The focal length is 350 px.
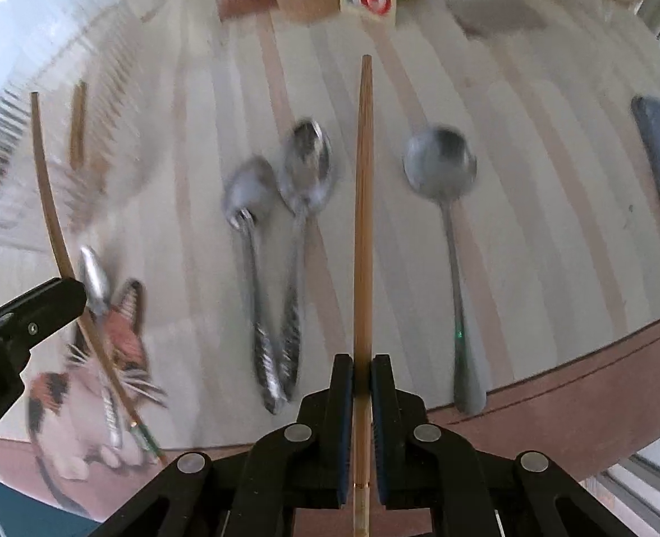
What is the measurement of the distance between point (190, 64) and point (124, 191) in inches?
4.74

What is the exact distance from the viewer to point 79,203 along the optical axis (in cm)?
25.4

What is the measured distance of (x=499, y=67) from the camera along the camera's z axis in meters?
0.182

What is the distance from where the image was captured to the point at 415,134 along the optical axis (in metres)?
0.188

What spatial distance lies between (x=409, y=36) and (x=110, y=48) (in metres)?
0.355

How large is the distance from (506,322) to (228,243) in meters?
0.167

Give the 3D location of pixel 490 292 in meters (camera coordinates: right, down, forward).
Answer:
(0.084, 0.013, 0.167)

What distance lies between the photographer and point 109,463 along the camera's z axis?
212 millimetres

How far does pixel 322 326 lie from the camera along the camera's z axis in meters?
0.185

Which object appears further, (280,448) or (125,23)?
(125,23)

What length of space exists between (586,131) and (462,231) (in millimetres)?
115

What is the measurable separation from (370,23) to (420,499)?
0.276m

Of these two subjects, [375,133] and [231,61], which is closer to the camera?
[375,133]

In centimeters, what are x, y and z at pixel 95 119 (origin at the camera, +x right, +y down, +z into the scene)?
(-24.5, -15.1, 26.9)

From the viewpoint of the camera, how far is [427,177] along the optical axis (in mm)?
176

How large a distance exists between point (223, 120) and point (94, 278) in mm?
162

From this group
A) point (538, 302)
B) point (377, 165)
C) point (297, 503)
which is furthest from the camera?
point (377, 165)

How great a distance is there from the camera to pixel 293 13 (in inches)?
8.48

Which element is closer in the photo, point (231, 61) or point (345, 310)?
point (345, 310)

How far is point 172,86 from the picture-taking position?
24.4cm

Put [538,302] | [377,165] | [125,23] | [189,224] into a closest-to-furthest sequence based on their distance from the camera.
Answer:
[538,302] < [377,165] < [189,224] < [125,23]

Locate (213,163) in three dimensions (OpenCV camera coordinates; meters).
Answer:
(-0.081, -0.071, 0.219)

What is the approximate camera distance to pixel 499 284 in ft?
0.545
